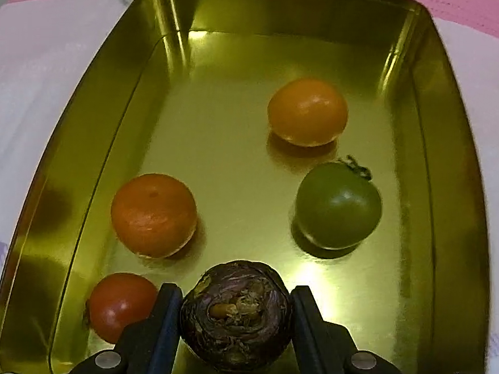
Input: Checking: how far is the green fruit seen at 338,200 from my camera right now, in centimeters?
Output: 13.3 cm
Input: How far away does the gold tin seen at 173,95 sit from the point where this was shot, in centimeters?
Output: 20.0 cm
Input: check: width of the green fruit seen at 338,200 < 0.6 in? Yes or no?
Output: no
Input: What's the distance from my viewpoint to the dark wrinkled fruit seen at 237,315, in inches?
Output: 4.0 in
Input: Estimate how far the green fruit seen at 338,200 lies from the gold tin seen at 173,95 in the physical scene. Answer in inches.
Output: 4.7 in
